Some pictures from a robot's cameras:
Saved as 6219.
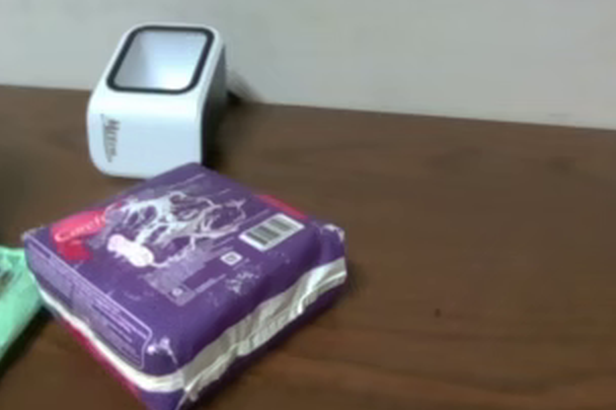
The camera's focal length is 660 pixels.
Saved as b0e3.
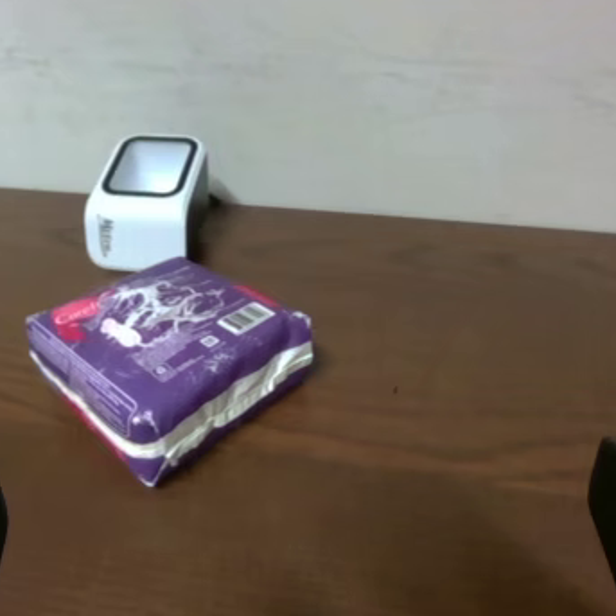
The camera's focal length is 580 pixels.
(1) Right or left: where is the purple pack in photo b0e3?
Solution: left
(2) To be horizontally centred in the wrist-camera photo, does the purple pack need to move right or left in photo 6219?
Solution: right
